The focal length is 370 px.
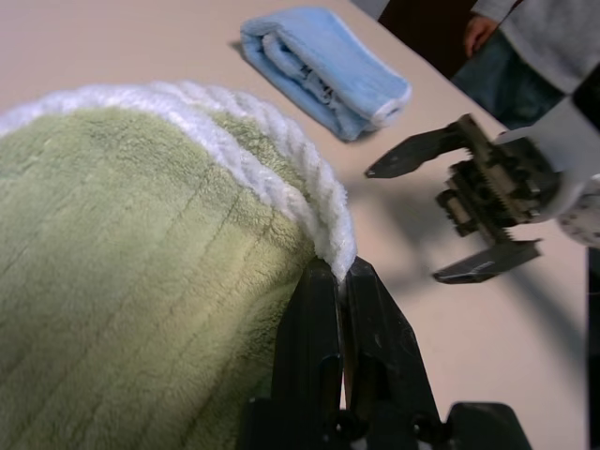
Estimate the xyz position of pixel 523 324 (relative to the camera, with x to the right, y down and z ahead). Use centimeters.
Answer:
(18.5, 8.0, 30.3)

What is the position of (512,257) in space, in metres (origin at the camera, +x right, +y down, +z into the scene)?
(0.120, 0.016, 0.208)

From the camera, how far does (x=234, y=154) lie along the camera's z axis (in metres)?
0.18

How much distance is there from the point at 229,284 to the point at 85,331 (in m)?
0.06

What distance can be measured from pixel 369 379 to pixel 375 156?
28.8 centimetres

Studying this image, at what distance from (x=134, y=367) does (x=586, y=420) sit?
0.31 meters

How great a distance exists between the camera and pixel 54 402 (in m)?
0.13

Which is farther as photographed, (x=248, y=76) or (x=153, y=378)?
(x=248, y=76)

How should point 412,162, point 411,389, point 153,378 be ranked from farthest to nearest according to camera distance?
point 412,162 → point 153,378 → point 411,389

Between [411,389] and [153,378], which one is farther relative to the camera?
[153,378]

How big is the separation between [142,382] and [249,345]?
1.68 inches

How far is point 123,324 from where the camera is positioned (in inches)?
5.87

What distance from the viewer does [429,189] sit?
1.206ft

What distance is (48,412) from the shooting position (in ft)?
0.43

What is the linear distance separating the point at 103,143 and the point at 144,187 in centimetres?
3.0

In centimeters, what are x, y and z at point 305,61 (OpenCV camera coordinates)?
(0.5, -15.2, 33.6)

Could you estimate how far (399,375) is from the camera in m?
0.10

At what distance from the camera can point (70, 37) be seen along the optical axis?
0.27 metres

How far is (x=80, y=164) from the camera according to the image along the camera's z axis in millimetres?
172

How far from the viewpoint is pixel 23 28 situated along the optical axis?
25.4 centimetres

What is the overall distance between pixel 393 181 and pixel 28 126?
10.98 inches

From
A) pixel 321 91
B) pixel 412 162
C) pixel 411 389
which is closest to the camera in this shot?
pixel 411 389

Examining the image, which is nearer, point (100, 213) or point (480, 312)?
point (100, 213)
